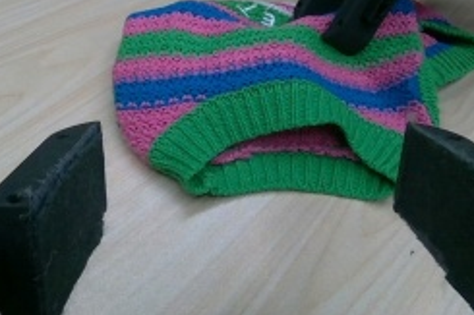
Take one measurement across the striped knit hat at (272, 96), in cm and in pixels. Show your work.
Physical span ≈ 16.0 cm
Edge pixels: (115, 96), (436, 96)
Apparent span = 436 − 115 = 321 px
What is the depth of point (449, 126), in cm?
21.7
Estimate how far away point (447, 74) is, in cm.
23.8
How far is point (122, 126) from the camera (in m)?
0.20
